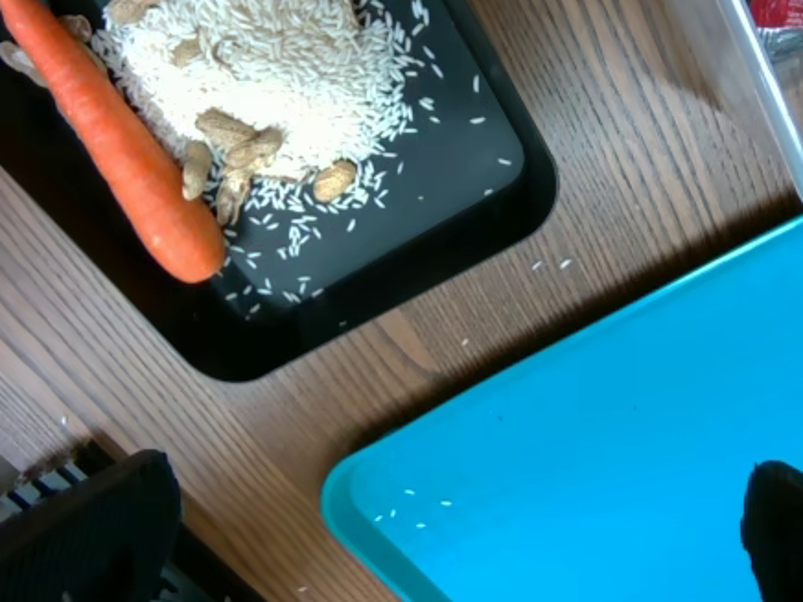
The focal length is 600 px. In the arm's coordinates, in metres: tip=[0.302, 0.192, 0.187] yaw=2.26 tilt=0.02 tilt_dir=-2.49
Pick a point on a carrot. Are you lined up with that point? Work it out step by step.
Carrot: pixel (175, 227)
Going straight down, the gripper lands at: (461, 164)
Offset right in the image: about -0.122 m
Offset up in the image: about -0.021 m
Image right, in the arm's axes = (cos(yaw), sin(yaw)) = (cos(2.26), sin(2.26)) = (-0.636, 0.772)
Image up, in the arm's axes = (-sin(yaw), cos(yaw)) = (-0.772, -0.636)
Move = offset right * image right + offset up * image up = -0.122 * (-0.636, 0.772) + (-0.021) * (-0.772, -0.636) = (0.094, -0.081) m
Goal = tip + move = (0.302, 0.192) + (0.094, -0.081) = (0.396, 0.111) m
Length of the move = sqrt(0.094^2 + (-0.081)^2) = 0.124 m
Lined up (within 0.02 m)? 0.124 >= 0.02, so no
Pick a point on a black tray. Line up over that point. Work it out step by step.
Black tray: pixel (466, 203)
Going straight down, the gripper lands at: (461, 164)
Offset right in the image: about 0.003 m
Offset up in the image: about -0.019 m
Image right, in the arm's axes = (cos(yaw), sin(yaw)) = (cos(2.26), sin(2.26)) = (-0.636, 0.772)
Image up, in the arm's axes = (-sin(yaw), cos(yaw)) = (-0.772, -0.636)
Move = offset right * image right + offset up * image up = 0.003 * (-0.636, 0.772) + (-0.019) * (-0.772, -0.636) = (0.013, 0.014) m
Goal = tip + move = (0.302, 0.192) + (0.013, 0.014) = (0.315, 0.206) m
Length of the move = sqrt(0.013^2 + 0.014^2) = 0.019 m
Lined up already (within 0.02 m)? 0.019 < 0.02, so yes
